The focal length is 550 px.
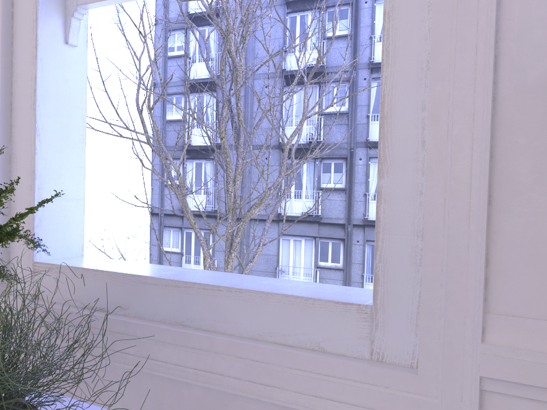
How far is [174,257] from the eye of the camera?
559cm

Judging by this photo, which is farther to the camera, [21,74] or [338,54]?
[338,54]

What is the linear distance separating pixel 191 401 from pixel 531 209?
2.75ft

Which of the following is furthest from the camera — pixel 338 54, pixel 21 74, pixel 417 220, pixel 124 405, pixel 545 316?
pixel 338 54

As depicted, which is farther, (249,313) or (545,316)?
(249,313)

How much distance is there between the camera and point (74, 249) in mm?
1708

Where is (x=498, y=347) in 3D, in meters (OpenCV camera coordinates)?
(0.38, 0.24, 0.91)

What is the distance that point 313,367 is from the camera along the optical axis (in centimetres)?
110

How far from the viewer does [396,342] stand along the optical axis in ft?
3.45

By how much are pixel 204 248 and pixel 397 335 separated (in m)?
2.17

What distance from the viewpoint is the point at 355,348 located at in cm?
109

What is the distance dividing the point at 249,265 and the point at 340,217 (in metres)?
1.45

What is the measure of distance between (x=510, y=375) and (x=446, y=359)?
11cm

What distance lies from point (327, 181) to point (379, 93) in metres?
0.85

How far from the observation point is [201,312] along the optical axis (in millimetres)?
1285

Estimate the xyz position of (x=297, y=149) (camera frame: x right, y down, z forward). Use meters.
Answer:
(0.22, -0.49, 4.88)

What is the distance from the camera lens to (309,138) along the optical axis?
483 centimetres

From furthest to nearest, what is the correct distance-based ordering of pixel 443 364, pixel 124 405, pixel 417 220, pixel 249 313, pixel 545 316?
pixel 124 405 > pixel 249 313 > pixel 417 220 > pixel 443 364 > pixel 545 316

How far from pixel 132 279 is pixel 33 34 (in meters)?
0.77

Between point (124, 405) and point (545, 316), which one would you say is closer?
point (545, 316)

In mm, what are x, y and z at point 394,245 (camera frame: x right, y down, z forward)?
(234, 78, 1053)

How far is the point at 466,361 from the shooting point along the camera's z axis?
0.94 meters

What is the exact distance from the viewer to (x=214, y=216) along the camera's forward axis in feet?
17.5
